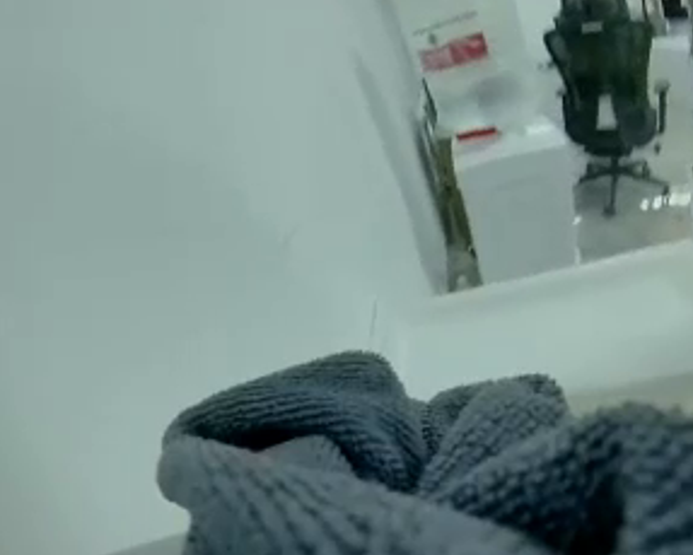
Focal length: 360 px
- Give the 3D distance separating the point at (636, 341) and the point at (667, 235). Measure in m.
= 1.771
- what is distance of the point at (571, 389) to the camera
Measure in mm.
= 386
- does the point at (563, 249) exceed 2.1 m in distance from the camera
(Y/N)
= N
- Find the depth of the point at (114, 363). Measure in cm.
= 16.3
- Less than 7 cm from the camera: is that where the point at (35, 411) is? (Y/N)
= N
